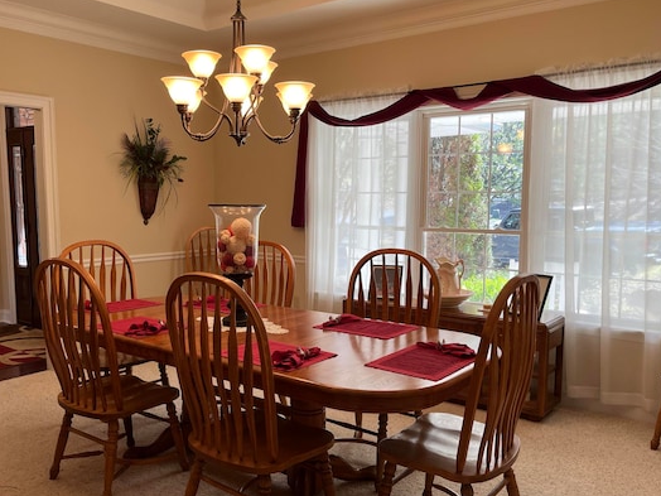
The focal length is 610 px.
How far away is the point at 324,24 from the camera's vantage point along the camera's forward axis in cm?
458

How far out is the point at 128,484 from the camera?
278 centimetres

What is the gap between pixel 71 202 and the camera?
4.62 meters

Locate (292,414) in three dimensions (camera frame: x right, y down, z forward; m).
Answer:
(-0.16, 0.69, 2.53)

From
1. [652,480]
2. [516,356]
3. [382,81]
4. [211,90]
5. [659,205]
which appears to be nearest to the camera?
[516,356]

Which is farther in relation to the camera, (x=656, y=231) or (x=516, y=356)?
(x=656, y=231)

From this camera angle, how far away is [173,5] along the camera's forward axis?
4528 millimetres

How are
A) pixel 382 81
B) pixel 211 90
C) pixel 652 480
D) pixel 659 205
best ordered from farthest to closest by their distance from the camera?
1. pixel 211 90
2. pixel 382 81
3. pixel 659 205
4. pixel 652 480

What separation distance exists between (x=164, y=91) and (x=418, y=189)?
2.40 metres

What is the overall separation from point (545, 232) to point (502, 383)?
82.6 inches

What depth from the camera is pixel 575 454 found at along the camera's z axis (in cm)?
312

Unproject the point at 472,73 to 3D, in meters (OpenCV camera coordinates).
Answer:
(0.94, -1.15, 4.09)

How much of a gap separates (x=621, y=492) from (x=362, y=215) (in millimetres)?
2549

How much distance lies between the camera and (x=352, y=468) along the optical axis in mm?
2826

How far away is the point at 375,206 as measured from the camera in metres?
4.56

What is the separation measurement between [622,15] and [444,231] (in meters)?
1.68

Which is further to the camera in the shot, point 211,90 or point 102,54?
point 211,90

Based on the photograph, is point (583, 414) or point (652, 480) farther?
point (583, 414)

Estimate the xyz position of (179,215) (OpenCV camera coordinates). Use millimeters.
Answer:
(-1350, -293, 5452)

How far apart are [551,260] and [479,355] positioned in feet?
7.21

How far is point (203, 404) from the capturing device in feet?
6.91

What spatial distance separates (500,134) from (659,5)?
111 cm

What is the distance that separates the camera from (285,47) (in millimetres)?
5021
